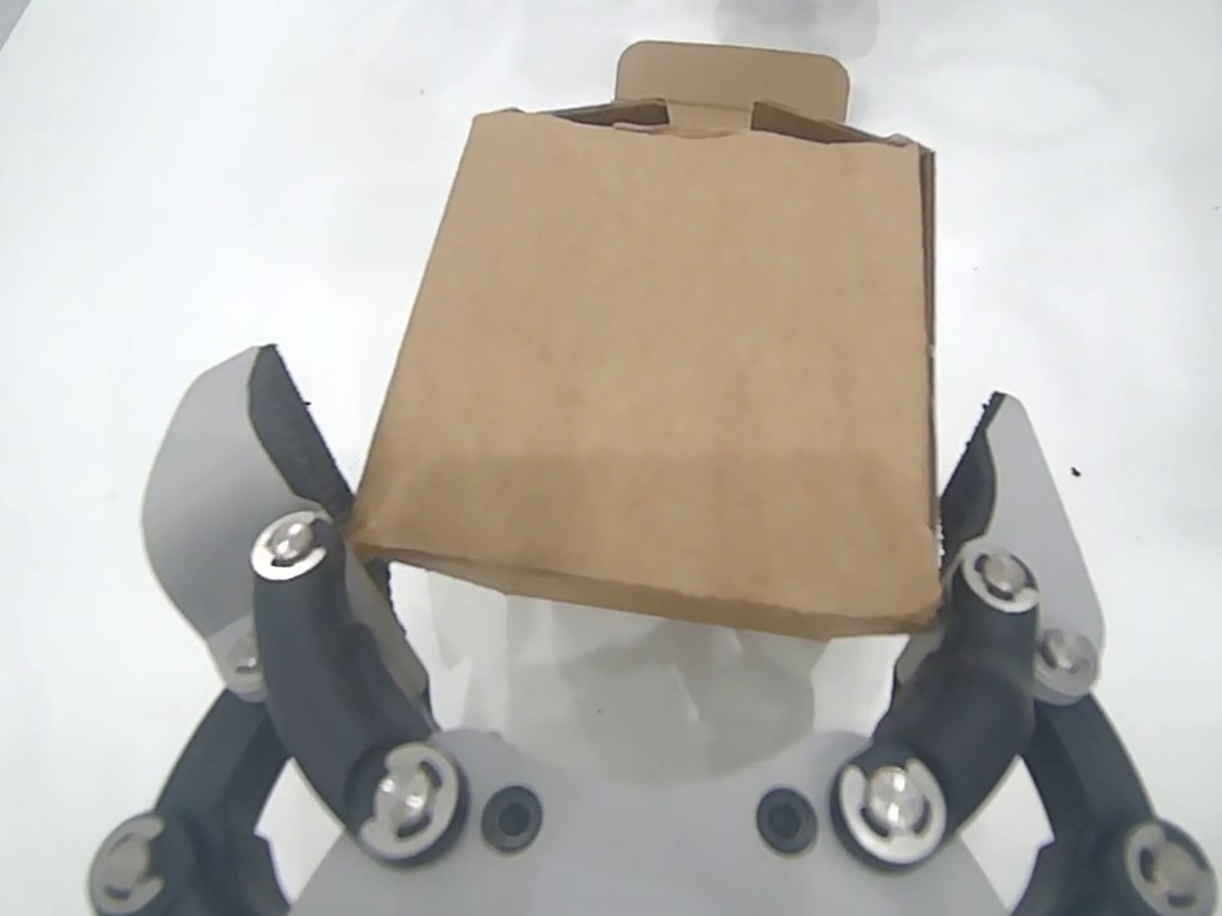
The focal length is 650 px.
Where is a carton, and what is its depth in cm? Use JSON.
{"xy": [670, 365], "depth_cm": 9.1}
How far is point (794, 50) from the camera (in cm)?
22.8
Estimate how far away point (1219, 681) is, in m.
0.14
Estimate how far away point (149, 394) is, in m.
0.19
